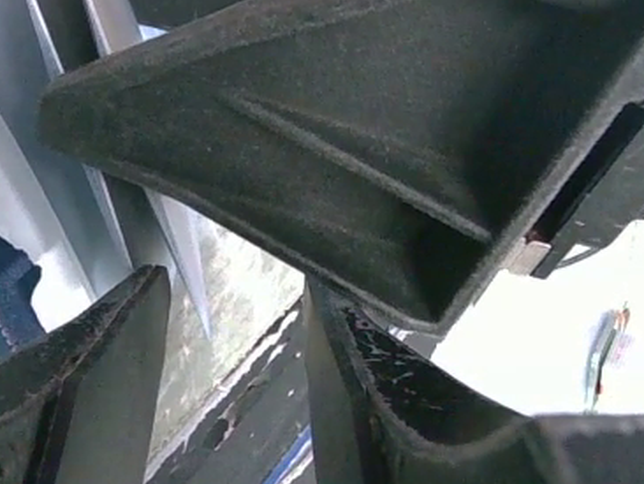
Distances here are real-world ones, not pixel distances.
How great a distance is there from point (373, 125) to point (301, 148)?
0.45 inches

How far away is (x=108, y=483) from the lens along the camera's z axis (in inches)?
3.81

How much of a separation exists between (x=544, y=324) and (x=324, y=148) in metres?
0.537

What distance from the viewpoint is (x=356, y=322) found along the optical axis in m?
0.110

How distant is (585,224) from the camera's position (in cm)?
11.9

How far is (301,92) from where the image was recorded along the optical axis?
98 mm

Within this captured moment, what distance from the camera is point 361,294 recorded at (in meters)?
0.117

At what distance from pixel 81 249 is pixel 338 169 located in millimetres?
96

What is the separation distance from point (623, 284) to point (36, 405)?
0.894 metres

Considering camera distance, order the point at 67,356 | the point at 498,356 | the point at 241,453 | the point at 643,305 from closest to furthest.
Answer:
the point at 67,356, the point at 241,453, the point at 498,356, the point at 643,305

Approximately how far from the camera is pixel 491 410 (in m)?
0.079

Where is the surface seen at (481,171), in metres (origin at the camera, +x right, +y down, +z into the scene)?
(0.023, -0.011, 0.104)

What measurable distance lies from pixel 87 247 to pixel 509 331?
403 mm

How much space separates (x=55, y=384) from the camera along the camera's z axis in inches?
3.24

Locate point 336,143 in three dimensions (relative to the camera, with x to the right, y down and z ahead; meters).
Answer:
(0.002, -0.015, 0.103)

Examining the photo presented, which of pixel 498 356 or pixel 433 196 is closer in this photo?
pixel 433 196

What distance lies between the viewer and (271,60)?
9.5cm

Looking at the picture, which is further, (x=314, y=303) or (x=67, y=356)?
(x=314, y=303)

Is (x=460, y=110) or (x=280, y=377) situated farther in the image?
(x=280, y=377)

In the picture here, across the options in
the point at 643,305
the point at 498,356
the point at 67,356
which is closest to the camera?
the point at 67,356

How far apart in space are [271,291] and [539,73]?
0.170 metres

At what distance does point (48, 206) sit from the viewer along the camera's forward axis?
164mm

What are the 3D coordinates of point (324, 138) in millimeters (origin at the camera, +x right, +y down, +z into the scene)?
(0, -15, 102)
